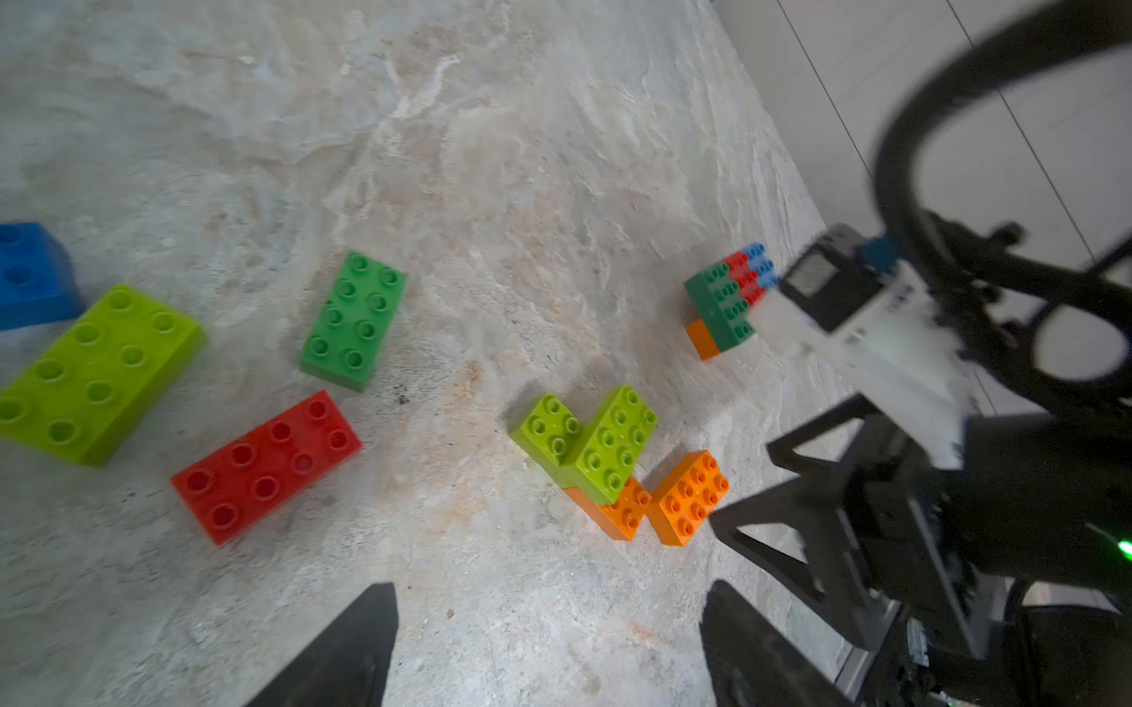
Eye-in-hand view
Slicing the image top to bottom at a point between the green brick at column 355, row 319 and the lime brick at column 101, row 372, would the green brick at column 355, row 319 be in the left or right half?
Right.

Where should a text box go to avoid covering the red brick at column 266, row 466, left or right?
Right.

Where should a robot be, right or left of the red brick at column 266, row 466, to pull it away from the side edge of the picture it's nearest?
Right.

Suppose the image is cut down the middle and the two halves trade places. Would the lime brick at column 101, row 372 then sit in the right-hand half?
Yes.

